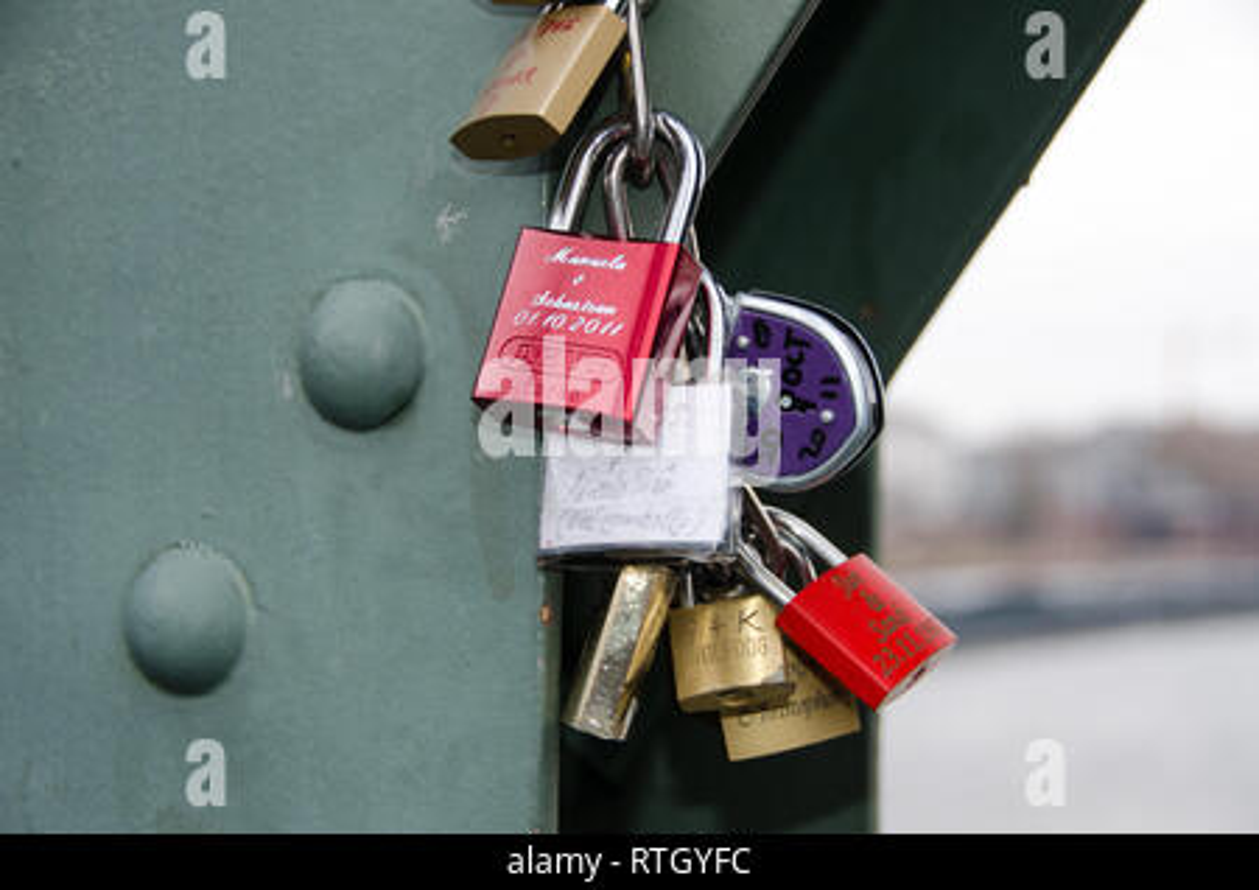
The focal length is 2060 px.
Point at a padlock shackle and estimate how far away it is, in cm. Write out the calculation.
Position in the image: (670, 180)
Edges: (628, 239), (689, 130)
Span in the image = √((689 - 628)² + (239 - 130)²) = 125 px
Physical span ≈ 2.7 cm
Distance = focal length · physical span / span in the image = 2060 · 2.7 / 125 = 44.5 cm
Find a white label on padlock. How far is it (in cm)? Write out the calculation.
Position in the image: (647, 488)
Edges: (541, 541), (728, 443)
Span in the image = √((728 - 541)² + (541 - 443)²) = 211 px
Physical span ≈ 4.4 cm
Distance = focal length · physical span / span in the image = 2060 · 4.4 / 211 = 43.0 cm
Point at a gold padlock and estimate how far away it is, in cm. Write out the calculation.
Position in the image: (619, 653)
Edges: (588, 734), (656, 566)
Span in the image = √((656 - 588)² + (734 - 566)²) = 181 px
Physical span ≈ 4.0 cm
Distance = focal length · physical span / span in the image = 2060 · 4.0 / 181 = 45.5 cm
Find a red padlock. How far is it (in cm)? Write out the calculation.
Position in the image: (597, 303)
Edges: (544, 424), (675, 118)
Span in the image = √((675 - 544)² + (424 - 118)²) = 333 px
Physical span ≈ 6.9 cm
Distance = focal length · physical span / span in the image = 2060 · 6.9 / 333 = 42.7 cm
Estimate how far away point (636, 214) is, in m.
0.456
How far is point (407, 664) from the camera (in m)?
0.444
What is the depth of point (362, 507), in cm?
44.5
